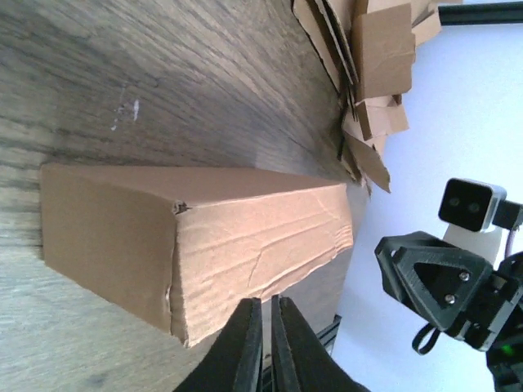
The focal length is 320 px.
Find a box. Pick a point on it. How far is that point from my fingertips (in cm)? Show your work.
Where the fingertips would meet: at (266, 315), depth ~ 9.5 cm
Box: at (173, 244), depth ~ 10.8 cm
Ahead = object depth - fingertip depth = 10.8 - 9.5 = 1.3 cm
Right of the fingertips ~ -3.1 cm
Down from the fingertips ~ -1.9 cm
Straight-line distance = sqrt(ahead**2 + right**2 + down**2) = sqrt(1.3**2 + (-3.1)**2 + (-1.9)**2) = 3.9 cm
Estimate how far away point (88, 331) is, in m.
0.192
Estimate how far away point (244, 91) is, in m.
0.264
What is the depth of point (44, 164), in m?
0.150
